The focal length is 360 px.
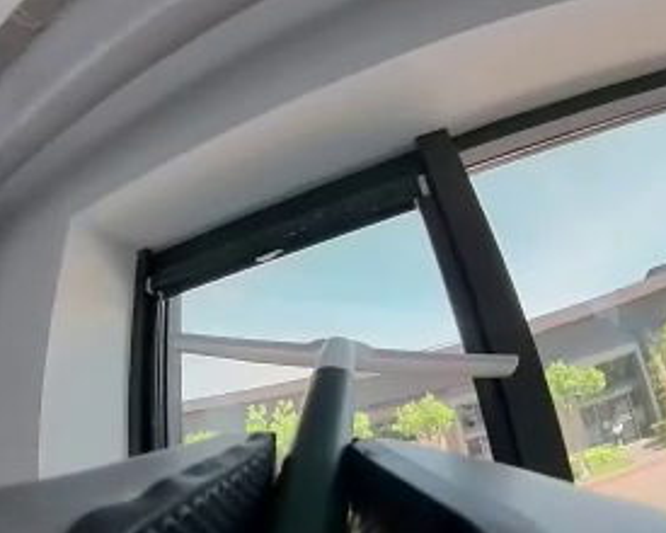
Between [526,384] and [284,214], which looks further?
[284,214]

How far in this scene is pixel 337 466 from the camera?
0.347 feet

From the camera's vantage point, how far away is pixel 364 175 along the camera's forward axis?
74.3cm

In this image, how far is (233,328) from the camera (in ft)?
2.679

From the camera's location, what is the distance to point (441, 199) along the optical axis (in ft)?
2.128

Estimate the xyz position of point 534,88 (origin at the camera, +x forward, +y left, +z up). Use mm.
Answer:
(612, -377, 330)

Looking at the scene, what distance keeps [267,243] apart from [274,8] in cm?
46.5

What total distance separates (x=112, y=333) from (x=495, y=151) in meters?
0.873

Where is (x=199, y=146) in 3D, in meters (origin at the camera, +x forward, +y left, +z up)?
(0.607, 0.232, 0.212)

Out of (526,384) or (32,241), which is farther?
(32,241)

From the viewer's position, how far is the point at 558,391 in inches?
21.47

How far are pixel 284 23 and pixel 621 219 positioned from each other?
2.357ft

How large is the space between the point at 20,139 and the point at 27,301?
399 millimetres

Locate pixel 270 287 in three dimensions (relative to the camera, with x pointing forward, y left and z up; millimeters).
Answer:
(813, 140, -46)

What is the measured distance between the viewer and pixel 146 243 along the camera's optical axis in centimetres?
83.6

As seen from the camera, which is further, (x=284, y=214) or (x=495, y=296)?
(x=284, y=214)

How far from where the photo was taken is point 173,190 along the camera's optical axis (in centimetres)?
69.0

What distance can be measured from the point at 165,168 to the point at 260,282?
0.323m

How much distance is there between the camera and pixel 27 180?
31.39 inches

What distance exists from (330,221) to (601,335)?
53.8 centimetres

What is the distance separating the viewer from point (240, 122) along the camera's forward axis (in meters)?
0.583
